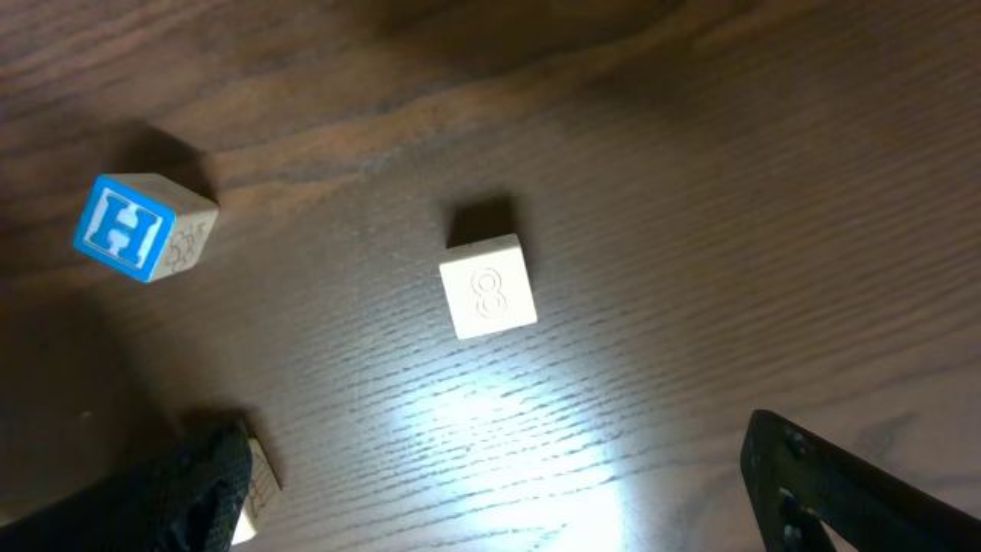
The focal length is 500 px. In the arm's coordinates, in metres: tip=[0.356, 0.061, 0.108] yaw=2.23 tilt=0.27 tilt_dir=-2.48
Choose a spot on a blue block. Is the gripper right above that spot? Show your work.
Blue block: pixel (127, 223)
Going straight down, the gripper lands at: (487, 330)
Error right in the image ≈ -0.128 m
Error up in the image ≈ 0.039 m
Image right, in the arm's axes = (cos(yaw), sin(yaw)) = (cos(2.23), sin(2.23)) = (-0.612, 0.790)
Image up, in the arm's axes = (-sin(yaw), cos(yaw)) = (-0.790, -0.612)
Move = error right × image right + error up × image up = -0.128 × (-0.612, 0.790) + 0.039 × (-0.790, -0.612) = (0.048, -0.125) m
Target = tip + move = (0.356, 0.061) + (0.048, -0.125) = (0.404, -0.064) m
Distance to move = √(0.048² + (-0.125)²) = 0.134 m
Lined up (within 0.02 m)? 0.134 ≥ 0.02, so no
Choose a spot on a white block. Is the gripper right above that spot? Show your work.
White block: pixel (482, 269)
Going straight down, the gripper lands at: (487, 330)
Error right in the image ≈ -0.001 m
Error up in the image ≈ 0.023 m
Image right, in the arm's axes = (cos(yaw), sin(yaw)) = (cos(2.23), sin(2.23)) = (-0.612, 0.790)
Image up, in the arm's axes = (-sin(yaw), cos(yaw)) = (-0.790, -0.612)
Move = error right × image right + error up × image up = -0.001 × (-0.612, 0.790) + 0.023 × (-0.790, -0.612) = (-0.018, -0.015) m
Target = tip + move = (0.356, 0.061) + (-0.018, -0.015) = (0.338, 0.046) m
Distance to move = √((-0.018)² + (-0.015)²) = 0.023 m
Lined up (within 0.02 m)? 0.023 ≥ 0.02, so no
